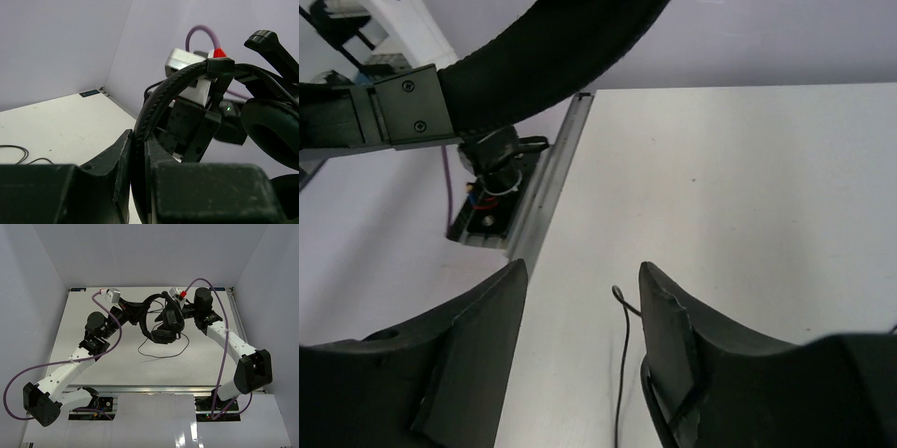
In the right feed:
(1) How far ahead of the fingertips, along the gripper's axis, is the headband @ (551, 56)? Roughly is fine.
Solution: Still 4cm.
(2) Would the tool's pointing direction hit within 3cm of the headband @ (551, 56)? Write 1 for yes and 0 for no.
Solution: 0
